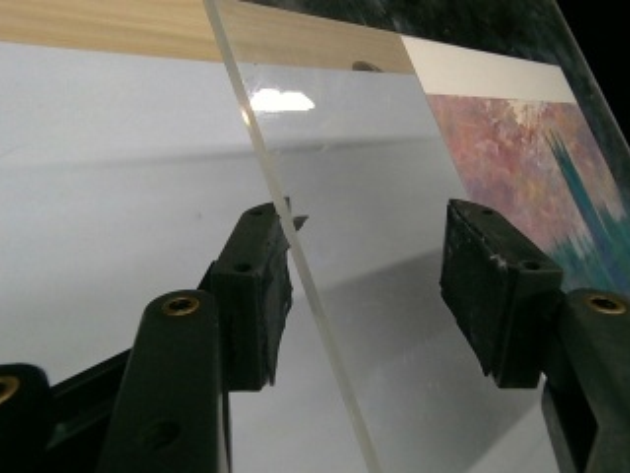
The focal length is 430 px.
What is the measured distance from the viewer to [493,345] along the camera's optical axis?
0.080m

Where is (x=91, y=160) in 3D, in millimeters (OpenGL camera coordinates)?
(-100, 34, -196)

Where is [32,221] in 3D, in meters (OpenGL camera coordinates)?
(-0.109, 0.006, -0.171)

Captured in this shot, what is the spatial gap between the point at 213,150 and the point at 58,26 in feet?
0.388

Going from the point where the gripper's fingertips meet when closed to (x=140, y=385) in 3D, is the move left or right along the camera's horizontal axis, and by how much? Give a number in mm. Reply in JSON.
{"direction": "left", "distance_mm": 39}

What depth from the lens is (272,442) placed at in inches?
6.50

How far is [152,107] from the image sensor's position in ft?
0.747

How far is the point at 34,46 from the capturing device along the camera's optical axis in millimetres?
214

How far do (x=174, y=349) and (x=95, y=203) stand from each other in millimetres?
147

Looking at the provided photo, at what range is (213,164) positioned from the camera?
22.7 cm

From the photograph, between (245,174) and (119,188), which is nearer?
(119,188)

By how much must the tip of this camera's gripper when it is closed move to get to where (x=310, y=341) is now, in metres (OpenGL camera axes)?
(-0.018, -0.041, -0.083)

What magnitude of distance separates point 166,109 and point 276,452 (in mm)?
176

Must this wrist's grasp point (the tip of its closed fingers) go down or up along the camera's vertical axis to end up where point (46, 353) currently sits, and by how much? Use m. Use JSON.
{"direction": "down", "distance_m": 0.032}

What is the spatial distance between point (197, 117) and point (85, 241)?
0.096 metres

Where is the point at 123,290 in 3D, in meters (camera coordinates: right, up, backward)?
(-0.075, -0.021, -0.172)

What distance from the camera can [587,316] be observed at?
6.6cm

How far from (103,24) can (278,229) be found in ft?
0.802

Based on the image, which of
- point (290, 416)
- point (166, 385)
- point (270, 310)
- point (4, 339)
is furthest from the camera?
point (290, 416)

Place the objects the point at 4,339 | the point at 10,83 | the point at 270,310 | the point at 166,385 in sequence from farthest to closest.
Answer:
1. the point at 10,83
2. the point at 4,339
3. the point at 270,310
4. the point at 166,385

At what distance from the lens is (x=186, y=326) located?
0.067 metres

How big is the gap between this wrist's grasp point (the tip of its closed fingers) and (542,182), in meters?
0.106

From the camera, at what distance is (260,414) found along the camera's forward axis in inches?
6.64

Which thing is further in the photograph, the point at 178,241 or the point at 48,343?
the point at 178,241

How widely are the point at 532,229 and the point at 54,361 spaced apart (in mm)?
180

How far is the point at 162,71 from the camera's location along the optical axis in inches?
9.61

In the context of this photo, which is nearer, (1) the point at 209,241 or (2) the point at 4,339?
(2) the point at 4,339
